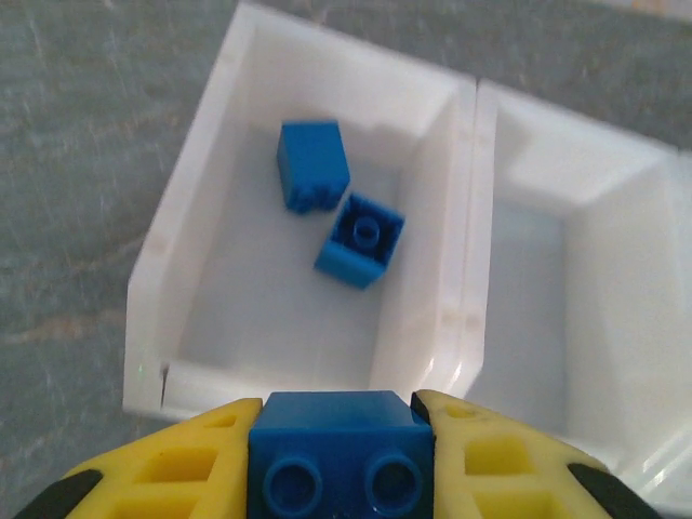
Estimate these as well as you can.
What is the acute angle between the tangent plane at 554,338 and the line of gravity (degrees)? 89°
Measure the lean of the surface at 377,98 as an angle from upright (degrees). 2°
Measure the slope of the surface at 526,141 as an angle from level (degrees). 87°
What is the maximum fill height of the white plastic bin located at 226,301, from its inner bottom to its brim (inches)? 3.0 inches
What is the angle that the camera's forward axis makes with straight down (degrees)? 24°
